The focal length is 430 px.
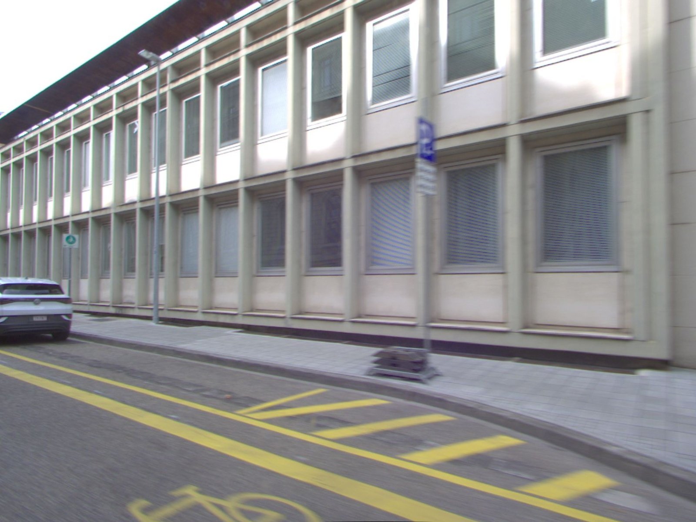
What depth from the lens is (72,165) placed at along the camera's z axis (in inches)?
845

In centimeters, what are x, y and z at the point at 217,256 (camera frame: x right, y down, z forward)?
(-408, -12, 1370)

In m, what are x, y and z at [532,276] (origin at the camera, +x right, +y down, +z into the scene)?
(3.45, 0.27, 7.77)

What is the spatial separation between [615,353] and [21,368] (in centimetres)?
1012

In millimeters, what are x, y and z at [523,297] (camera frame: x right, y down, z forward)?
(3235, 647, 7651)

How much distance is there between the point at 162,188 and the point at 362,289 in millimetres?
9570

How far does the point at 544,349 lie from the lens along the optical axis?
7235 millimetres

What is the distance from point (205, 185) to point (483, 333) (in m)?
9.83

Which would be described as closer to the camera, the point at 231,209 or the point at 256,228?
the point at 256,228

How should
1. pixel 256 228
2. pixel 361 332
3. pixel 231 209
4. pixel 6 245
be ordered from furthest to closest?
pixel 6 245 → pixel 231 209 → pixel 256 228 → pixel 361 332

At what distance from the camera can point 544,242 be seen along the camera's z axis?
7.73 meters

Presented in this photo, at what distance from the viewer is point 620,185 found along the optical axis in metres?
6.92

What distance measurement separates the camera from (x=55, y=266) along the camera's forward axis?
2096 cm

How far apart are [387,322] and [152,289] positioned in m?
10.5

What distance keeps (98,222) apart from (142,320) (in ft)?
18.9

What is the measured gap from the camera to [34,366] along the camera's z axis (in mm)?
8091

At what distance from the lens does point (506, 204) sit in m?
8.08

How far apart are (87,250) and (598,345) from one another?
2062 cm

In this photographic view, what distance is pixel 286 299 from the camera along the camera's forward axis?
11.4 metres

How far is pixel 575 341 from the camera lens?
695 centimetres

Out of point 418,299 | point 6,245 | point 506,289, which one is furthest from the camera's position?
point 6,245

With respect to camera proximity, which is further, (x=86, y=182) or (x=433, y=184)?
(x=86, y=182)

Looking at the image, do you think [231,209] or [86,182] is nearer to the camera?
[231,209]
